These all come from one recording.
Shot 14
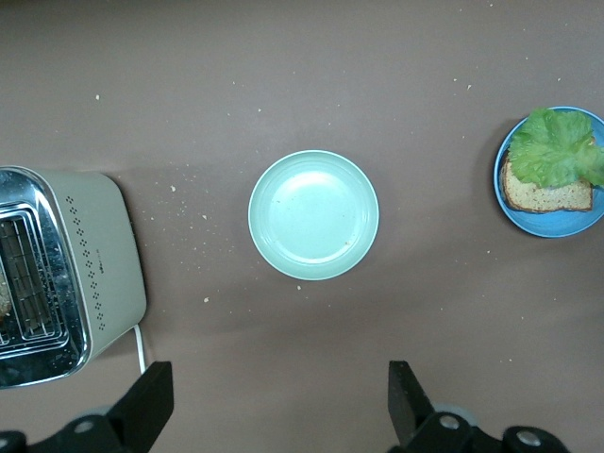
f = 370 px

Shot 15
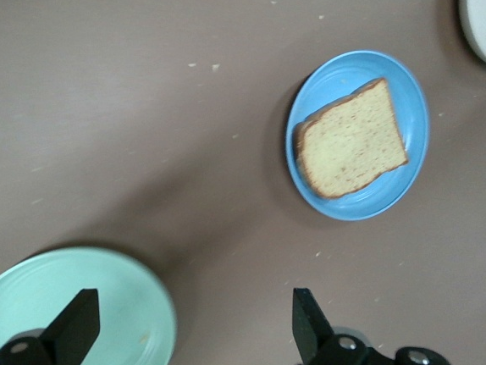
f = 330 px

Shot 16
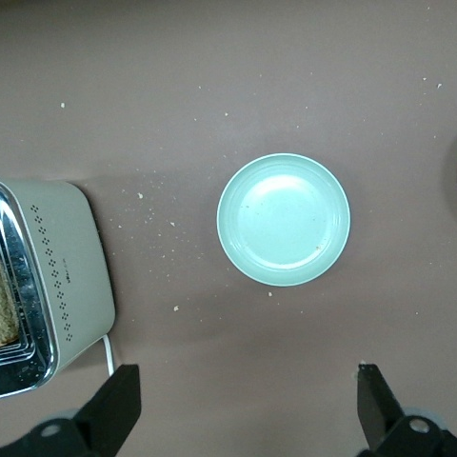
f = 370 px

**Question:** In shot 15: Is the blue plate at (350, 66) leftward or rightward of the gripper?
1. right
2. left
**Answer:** 1

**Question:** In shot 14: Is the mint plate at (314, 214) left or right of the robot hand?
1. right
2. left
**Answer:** 1

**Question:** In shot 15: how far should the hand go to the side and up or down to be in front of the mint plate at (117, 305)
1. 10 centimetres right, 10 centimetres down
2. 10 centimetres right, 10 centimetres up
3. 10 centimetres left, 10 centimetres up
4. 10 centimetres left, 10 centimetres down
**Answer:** 4

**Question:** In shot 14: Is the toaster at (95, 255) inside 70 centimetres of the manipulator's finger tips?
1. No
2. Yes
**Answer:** 2

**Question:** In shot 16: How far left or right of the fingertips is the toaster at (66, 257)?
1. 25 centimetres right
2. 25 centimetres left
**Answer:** 2

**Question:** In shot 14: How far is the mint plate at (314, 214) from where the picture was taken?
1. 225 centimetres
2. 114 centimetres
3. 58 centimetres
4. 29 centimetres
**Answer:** 3

